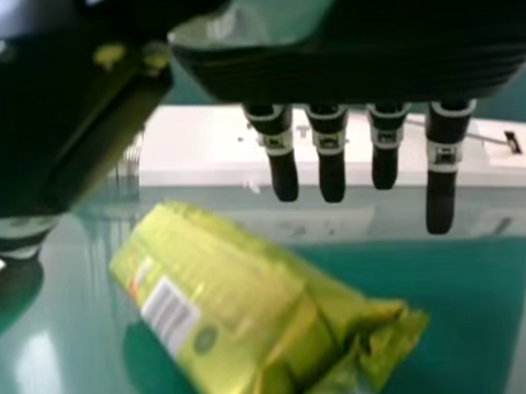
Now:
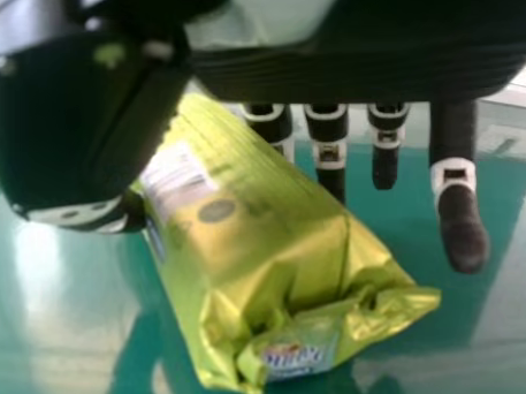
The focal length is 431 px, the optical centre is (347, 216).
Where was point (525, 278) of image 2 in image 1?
out of view
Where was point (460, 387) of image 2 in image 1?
out of view
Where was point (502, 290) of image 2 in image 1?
[522, 368]
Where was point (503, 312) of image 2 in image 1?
out of view
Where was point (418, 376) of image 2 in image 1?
out of view
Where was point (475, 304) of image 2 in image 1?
[497, 385]
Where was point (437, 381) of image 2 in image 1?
out of view
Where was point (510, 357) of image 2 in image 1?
out of view
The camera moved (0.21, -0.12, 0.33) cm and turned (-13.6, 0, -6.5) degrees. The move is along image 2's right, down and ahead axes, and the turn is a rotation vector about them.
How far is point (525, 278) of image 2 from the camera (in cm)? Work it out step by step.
Match in image 1: out of view, so can't triangulate
Depth by eye ≈ 17.1 cm
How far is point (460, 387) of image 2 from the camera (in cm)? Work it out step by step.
Match in image 1: out of view, so can't triangulate
Depth by eye ≈ 12.3 cm
